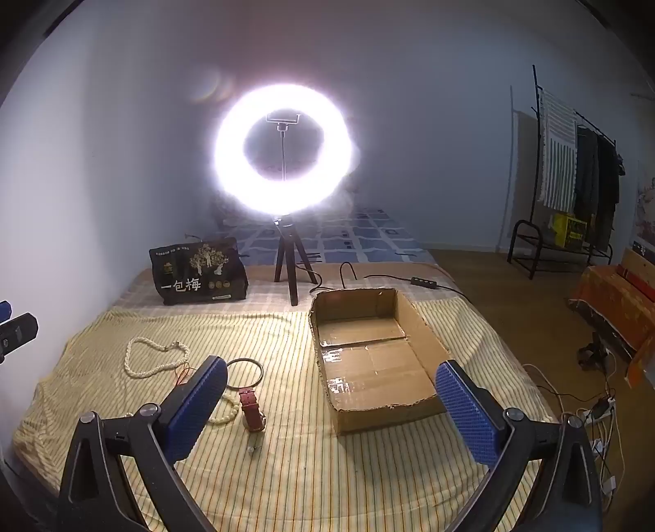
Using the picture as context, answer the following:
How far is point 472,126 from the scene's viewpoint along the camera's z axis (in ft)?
4.76

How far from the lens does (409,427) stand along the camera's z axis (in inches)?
11.01

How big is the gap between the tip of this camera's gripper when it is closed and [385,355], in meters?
0.30

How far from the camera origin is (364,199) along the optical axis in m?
1.77

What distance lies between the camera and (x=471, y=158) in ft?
5.18

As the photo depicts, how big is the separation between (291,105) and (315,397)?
52.4cm

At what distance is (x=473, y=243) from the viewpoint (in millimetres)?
1910

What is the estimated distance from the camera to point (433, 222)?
1.84 m

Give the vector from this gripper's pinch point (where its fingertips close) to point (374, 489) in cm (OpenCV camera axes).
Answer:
(4.8, 18.9, 7.7)

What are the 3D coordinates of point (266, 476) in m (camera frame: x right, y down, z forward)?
(-0.072, 0.219, 0.221)

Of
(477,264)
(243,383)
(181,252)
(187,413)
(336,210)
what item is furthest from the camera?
(477,264)

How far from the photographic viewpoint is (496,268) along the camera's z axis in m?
1.62

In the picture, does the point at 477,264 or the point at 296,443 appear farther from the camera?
the point at 477,264

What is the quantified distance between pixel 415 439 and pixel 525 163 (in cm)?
241.2

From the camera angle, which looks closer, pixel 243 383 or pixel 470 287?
pixel 243 383

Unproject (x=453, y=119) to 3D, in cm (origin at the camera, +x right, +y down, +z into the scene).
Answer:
(94.2, -125.6, 144.4)

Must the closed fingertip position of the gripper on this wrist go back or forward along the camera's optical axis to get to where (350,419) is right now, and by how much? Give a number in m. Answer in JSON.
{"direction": "forward", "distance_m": 0.122}

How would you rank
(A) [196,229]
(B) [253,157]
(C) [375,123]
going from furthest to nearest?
(C) [375,123] → (A) [196,229] → (B) [253,157]

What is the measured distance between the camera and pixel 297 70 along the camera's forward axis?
129.5 cm

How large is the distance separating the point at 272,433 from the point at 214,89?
1606mm

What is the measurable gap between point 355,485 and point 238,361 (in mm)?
271

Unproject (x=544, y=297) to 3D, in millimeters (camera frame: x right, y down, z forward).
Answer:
(1422, 86, 1214)

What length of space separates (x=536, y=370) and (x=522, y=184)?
69.25 inches

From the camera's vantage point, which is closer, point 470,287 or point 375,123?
point 470,287

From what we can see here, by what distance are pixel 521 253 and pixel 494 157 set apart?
0.93 metres

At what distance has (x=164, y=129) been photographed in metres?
0.70

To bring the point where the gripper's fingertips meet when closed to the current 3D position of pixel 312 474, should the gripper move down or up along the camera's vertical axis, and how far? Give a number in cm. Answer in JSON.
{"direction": "down", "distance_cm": 17.9}
